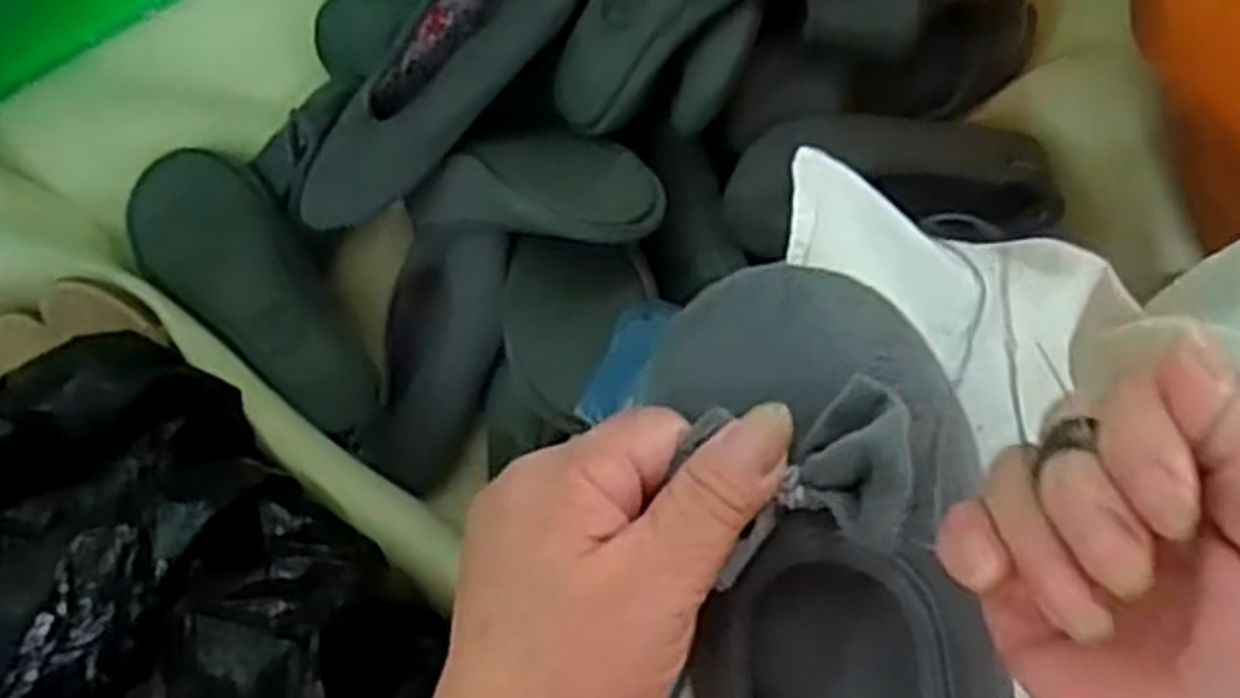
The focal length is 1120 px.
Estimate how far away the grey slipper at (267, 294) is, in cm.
78.4
